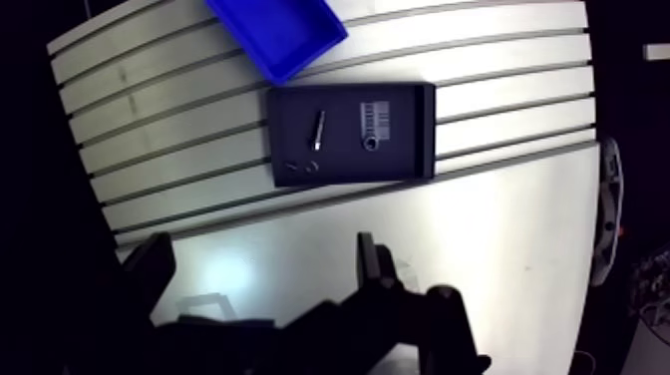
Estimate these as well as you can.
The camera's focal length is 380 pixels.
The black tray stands 24 millimetres high.
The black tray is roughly 127 millimetres across.
